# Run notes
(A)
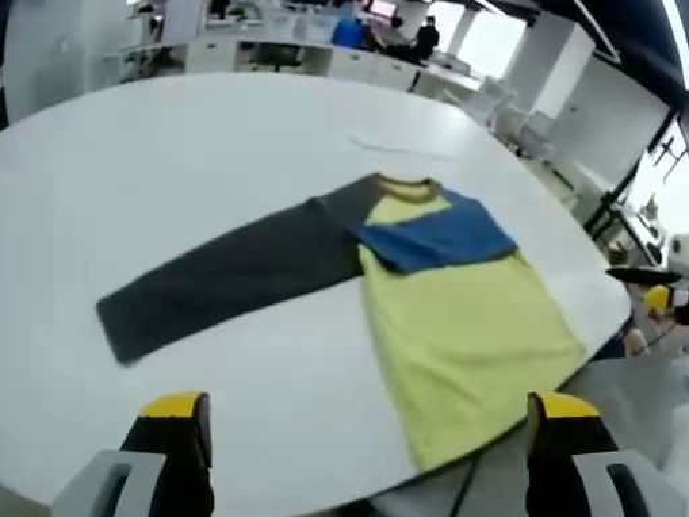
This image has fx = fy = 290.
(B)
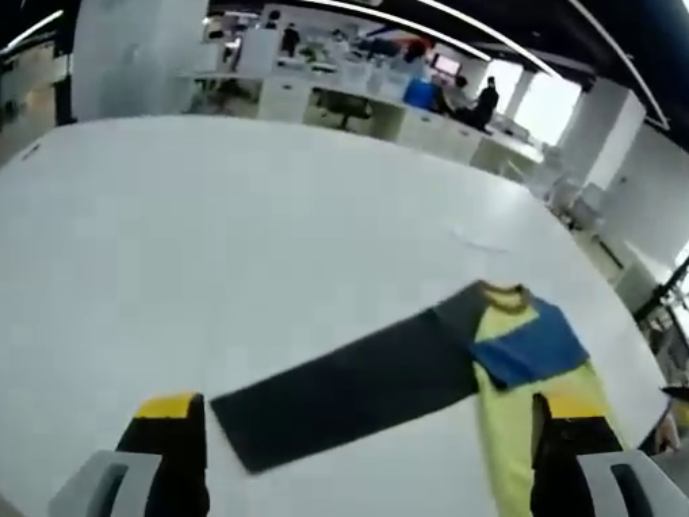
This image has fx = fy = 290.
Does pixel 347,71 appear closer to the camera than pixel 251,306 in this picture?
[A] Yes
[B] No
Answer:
[B]
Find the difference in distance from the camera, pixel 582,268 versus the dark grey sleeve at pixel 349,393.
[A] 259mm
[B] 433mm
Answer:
[B]
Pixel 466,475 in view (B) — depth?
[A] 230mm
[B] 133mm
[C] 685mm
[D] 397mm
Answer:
[A]
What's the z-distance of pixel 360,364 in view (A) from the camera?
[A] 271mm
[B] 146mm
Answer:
[A]
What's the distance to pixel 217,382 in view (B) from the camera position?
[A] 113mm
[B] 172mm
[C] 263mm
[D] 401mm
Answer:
[C]
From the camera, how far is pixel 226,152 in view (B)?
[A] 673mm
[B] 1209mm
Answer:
[A]
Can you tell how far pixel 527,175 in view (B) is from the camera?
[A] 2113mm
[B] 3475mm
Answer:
[A]
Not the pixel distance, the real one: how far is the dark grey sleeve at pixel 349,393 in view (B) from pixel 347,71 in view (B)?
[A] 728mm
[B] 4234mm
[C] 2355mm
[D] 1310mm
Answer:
[C]
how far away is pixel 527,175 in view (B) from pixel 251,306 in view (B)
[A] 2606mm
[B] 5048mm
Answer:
[A]
